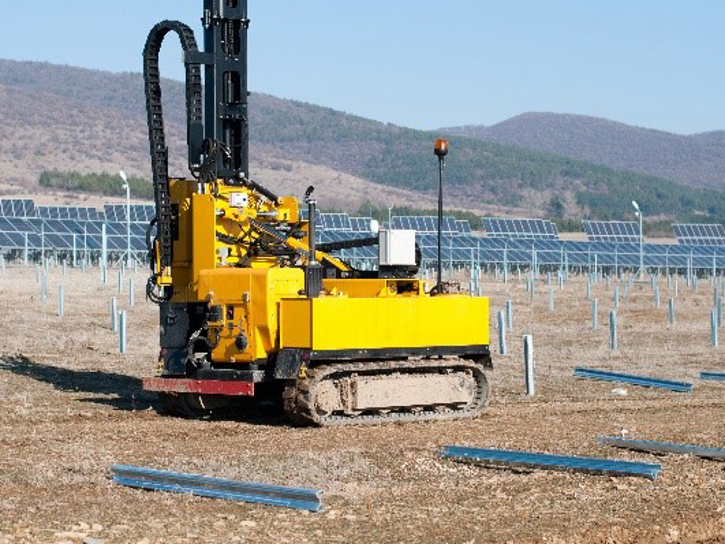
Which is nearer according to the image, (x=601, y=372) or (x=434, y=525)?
(x=434, y=525)

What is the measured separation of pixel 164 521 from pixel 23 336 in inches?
766

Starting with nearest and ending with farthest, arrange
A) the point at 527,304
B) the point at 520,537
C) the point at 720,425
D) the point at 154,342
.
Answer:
1. the point at 520,537
2. the point at 720,425
3. the point at 154,342
4. the point at 527,304

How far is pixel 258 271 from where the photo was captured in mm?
17764

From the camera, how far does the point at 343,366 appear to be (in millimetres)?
17478

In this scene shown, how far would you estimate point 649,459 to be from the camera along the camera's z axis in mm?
15208

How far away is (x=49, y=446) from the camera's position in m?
16.1

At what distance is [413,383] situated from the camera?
707 inches

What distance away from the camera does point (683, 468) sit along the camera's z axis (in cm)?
1460

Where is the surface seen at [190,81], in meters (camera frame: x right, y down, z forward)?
(-2.12, -2.35, 19.48)

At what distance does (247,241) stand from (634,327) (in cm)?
2059

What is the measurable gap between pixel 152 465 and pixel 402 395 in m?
3.83

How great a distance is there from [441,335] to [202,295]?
2819 millimetres

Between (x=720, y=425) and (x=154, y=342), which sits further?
(x=154, y=342)

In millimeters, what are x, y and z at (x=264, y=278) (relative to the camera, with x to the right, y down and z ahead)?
(-1100, 69, 17654)

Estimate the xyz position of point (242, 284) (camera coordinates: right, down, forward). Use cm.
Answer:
(-136, 15, 1788)

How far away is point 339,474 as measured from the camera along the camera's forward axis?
14.3 meters

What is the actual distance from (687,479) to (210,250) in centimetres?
691

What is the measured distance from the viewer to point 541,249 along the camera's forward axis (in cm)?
7628

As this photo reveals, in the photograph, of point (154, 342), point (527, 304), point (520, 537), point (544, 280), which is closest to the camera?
point (520, 537)

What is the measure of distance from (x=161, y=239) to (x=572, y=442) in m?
5.90

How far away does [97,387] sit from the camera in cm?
2261
